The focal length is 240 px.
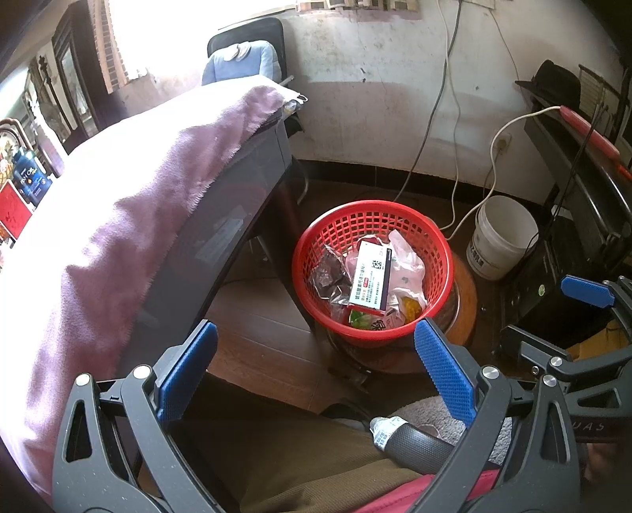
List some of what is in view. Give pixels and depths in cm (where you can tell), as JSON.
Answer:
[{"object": "white bucket", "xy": [502, 237]}, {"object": "table", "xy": [221, 221], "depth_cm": 20.7}, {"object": "red plastic basket", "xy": [312, 253], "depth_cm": 34.3}, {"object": "black chair armrest", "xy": [419, 446], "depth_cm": 14.0}, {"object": "purple cloth", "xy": [119, 221], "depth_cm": 11.5}, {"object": "white medicine box", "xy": [371, 276], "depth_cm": 29.9}]

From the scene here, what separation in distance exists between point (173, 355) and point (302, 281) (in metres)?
0.226

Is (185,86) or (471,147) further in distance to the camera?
(185,86)

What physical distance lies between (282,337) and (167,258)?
74.5 centimetres

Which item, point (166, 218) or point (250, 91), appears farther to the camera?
point (250, 91)

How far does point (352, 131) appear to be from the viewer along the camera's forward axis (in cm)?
99.1

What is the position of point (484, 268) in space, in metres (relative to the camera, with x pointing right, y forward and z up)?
(0.645, 0.777, -0.060)

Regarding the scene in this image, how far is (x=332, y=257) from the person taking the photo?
1.066ft

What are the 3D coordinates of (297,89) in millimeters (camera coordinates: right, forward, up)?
(-83, 884, 707)

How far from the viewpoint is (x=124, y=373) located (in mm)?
115

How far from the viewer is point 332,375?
2.381ft

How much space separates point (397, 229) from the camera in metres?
0.363

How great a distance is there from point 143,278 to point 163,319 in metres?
0.045

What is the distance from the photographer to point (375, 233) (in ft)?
1.236

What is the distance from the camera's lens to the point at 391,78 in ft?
2.381

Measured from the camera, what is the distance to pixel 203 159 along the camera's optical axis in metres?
0.163

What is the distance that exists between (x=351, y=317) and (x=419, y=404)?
0.155 m
